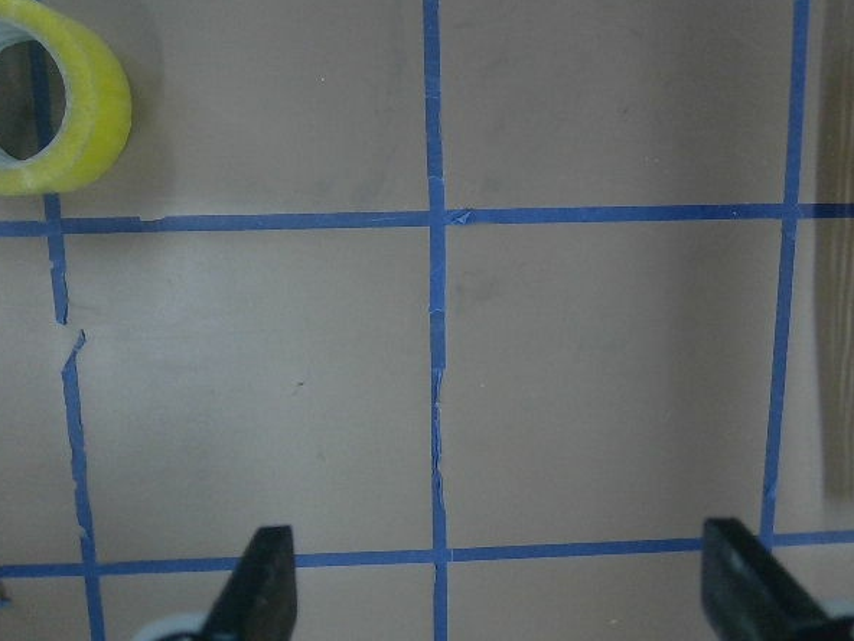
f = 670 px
**Question:** How far are the tips of the gripper jaws from the tape near x=90, y=139? [meters]
**Answer:** 0.333 metres

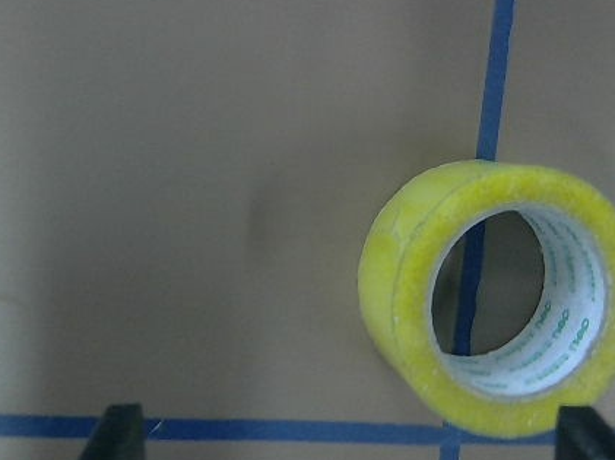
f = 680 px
**Question:** How far are the tips of the gripper jaws from the tape near x=507, y=392? [meters]
**Answer:** 0.148 metres

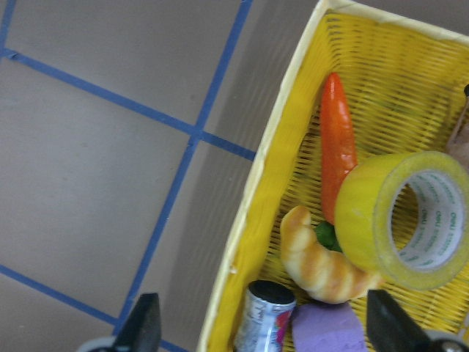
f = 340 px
**Question:** How far are the tips of the gripper jaws from the tape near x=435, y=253? [meters]
**Answer:** 0.210 metres

